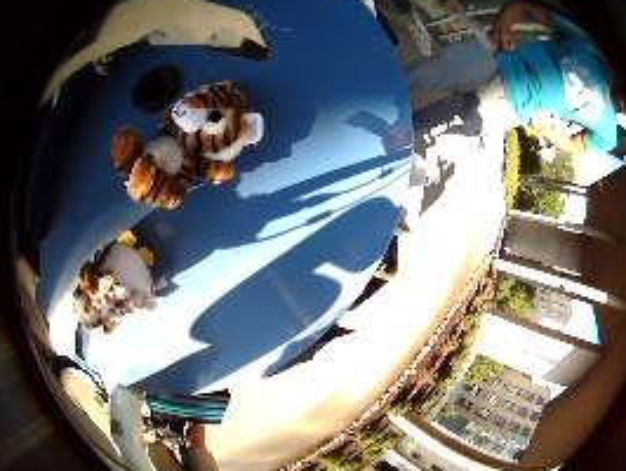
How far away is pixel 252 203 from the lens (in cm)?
24.4

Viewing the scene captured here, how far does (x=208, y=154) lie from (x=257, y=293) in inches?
8.47

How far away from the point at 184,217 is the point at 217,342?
21.5cm

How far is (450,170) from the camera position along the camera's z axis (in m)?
1.951

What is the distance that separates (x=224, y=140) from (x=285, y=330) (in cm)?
33.1

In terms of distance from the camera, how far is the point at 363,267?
38.9 cm

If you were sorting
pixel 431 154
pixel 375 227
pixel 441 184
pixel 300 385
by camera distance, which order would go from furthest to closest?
pixel 441 184
pixel 431 154
pixel 300 385
pixel 375 227

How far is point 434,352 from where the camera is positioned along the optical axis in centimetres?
338.3

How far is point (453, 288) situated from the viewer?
300.0cm

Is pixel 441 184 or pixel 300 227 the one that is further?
pixel 441 184

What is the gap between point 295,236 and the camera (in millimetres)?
290

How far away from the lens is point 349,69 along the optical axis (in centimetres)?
25.1

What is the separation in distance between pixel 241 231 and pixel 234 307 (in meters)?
0.124

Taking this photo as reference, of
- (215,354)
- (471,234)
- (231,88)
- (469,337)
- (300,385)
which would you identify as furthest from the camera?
(469,337)

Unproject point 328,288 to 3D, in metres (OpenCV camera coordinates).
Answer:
(0.030, 0.108, 0.351)

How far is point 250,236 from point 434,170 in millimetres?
2366

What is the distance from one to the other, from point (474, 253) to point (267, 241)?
500.3cm

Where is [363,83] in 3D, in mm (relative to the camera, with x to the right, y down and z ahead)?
(95, -306, 273)

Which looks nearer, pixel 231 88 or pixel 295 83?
pixel 231 88

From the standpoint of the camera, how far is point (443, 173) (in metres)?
1.878

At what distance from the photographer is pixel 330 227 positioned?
0.319 m

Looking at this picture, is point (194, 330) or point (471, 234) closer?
point (194, 330)

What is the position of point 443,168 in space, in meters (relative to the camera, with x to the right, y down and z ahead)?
(1.707, -0.879, 1.854)
